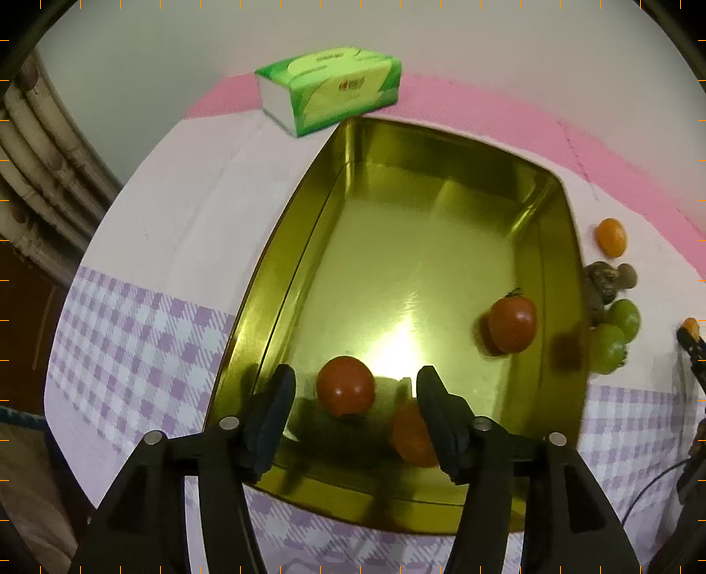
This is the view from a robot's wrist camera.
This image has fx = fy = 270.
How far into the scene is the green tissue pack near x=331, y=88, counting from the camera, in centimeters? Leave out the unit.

19.8

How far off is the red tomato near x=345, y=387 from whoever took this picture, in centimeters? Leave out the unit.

12.2

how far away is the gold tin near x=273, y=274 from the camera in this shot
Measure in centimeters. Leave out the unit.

13.9

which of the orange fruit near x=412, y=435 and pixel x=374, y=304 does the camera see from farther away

pixel x=374, y=304

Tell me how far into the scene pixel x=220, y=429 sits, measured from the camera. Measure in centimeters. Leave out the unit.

7.2

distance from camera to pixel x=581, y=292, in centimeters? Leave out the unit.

11.6

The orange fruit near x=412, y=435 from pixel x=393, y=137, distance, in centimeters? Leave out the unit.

19.5

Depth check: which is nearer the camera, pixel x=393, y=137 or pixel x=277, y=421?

pixel x=277, y=421

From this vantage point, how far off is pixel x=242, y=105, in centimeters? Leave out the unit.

27.2

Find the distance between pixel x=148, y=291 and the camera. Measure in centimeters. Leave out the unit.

17.2

